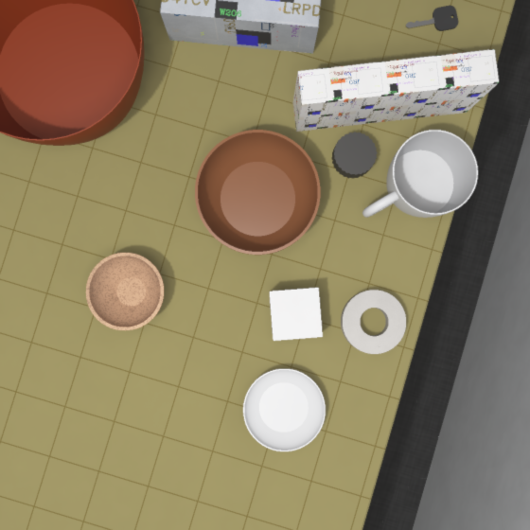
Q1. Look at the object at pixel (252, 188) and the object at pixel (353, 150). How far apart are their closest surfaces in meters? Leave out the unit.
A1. 0.032

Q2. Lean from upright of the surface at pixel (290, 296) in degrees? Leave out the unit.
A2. 90

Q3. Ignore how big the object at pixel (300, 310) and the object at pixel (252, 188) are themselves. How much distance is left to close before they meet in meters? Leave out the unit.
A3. 0.040

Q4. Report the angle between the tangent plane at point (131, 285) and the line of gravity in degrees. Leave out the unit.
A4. 90

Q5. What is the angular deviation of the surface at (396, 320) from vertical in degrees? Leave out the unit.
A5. 90

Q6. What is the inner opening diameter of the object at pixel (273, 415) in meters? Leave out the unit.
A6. 0.087

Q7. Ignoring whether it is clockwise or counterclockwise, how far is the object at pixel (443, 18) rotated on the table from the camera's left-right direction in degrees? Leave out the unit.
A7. 11

